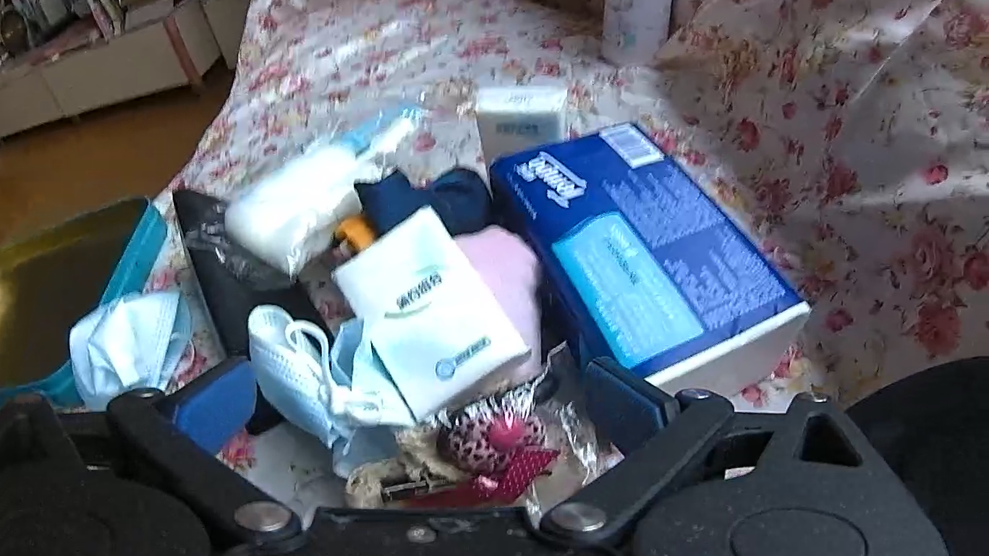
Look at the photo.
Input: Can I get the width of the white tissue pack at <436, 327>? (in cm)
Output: 5 cm
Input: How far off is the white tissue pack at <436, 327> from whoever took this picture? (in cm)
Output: 21 cm
